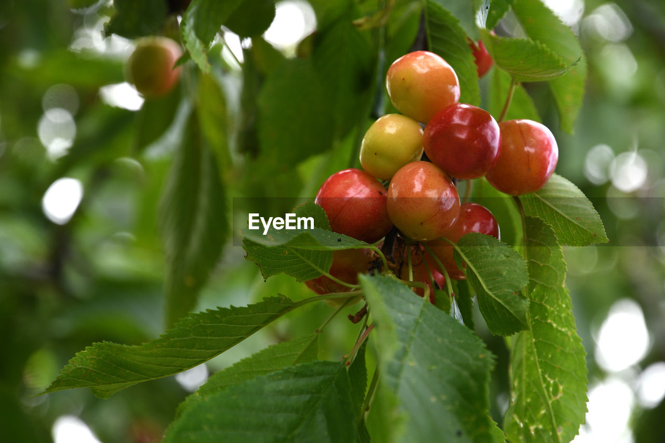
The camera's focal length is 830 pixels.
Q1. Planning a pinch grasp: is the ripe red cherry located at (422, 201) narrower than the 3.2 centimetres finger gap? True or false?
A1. True

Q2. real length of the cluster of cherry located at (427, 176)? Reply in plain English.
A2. 8.0 centimetres.

